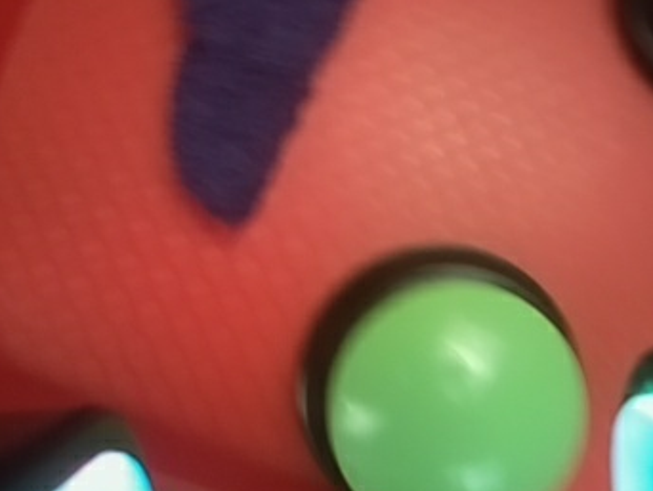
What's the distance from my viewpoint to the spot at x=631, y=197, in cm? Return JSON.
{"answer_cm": 20.1}
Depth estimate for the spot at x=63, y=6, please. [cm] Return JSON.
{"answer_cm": 19.7}
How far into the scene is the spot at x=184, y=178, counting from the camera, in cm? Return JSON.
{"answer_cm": 18.2}
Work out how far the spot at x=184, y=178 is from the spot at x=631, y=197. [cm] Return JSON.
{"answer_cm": 14.3}
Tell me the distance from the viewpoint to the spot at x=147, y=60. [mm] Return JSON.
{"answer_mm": 198}
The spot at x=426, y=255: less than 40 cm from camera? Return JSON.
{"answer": true}
